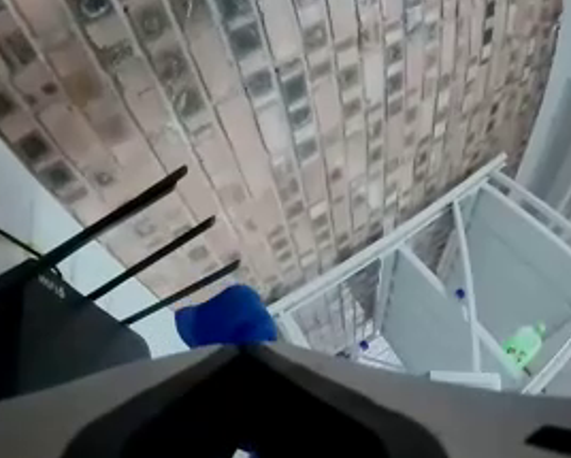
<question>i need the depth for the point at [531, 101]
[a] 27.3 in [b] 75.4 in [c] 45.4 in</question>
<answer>c</answer>
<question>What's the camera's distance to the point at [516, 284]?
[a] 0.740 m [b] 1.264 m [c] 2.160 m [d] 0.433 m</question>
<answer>b</answer>
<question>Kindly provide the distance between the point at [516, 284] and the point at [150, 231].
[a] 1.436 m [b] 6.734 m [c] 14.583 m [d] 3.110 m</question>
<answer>a</answer>
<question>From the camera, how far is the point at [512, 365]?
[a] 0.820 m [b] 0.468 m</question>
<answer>a</answer>
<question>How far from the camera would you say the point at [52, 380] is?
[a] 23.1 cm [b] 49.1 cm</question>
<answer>a</answer>
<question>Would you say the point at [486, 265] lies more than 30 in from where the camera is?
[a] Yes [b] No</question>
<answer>a</answer>
